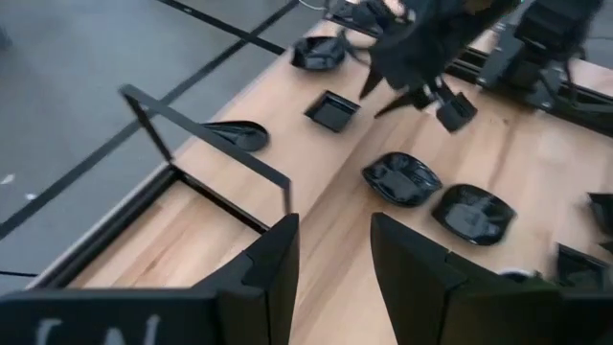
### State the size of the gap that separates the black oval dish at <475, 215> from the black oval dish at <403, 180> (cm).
0.9 cm

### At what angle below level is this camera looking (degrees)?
57 degrees

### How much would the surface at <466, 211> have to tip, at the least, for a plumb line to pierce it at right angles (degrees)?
8 degrees

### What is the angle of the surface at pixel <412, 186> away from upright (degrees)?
81 degrees

